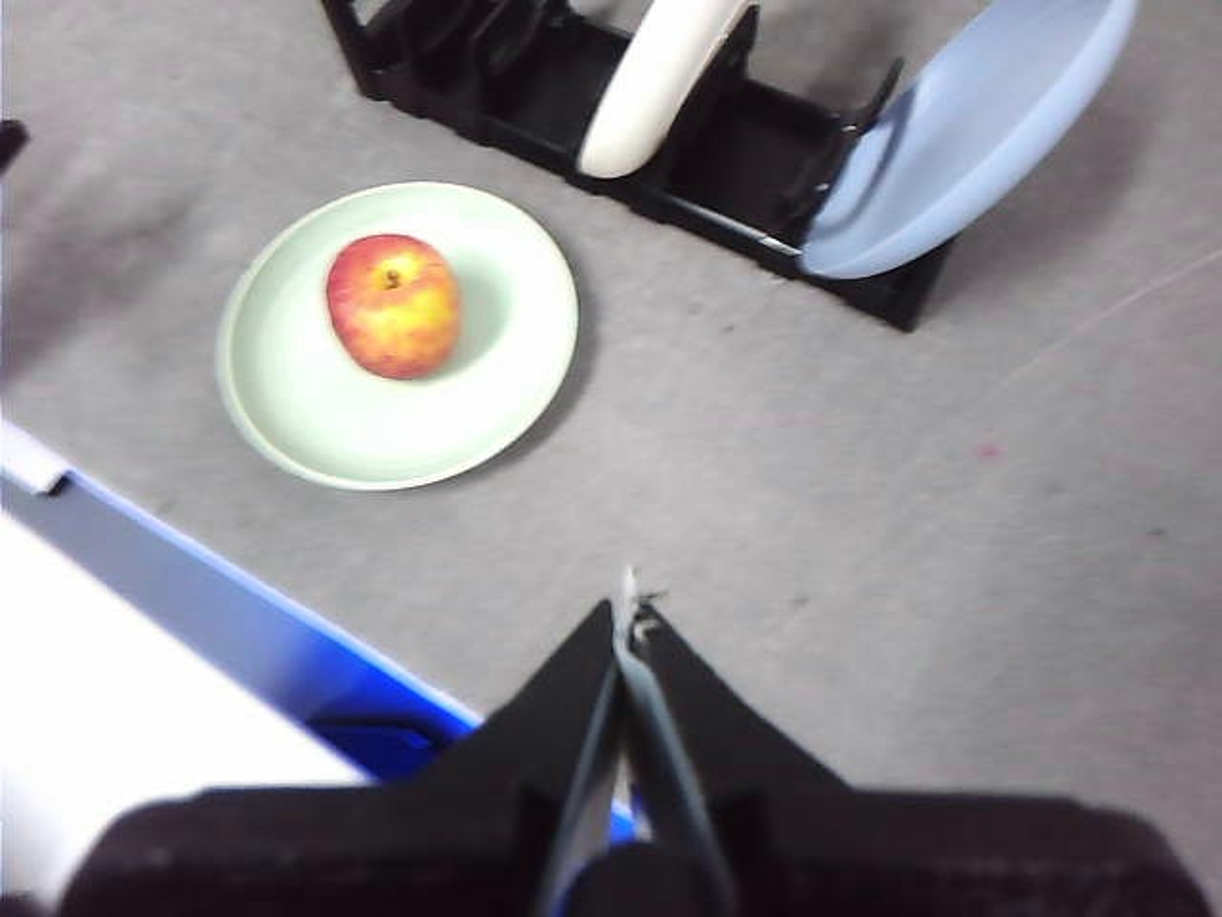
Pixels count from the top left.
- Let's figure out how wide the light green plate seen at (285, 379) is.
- ~7.8 inches.
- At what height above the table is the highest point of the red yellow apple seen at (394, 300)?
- ~2.7 inches.
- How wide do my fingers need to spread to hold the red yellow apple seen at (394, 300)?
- ~2.6 inches.
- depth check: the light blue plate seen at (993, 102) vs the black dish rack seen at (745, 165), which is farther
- The black dish rack.
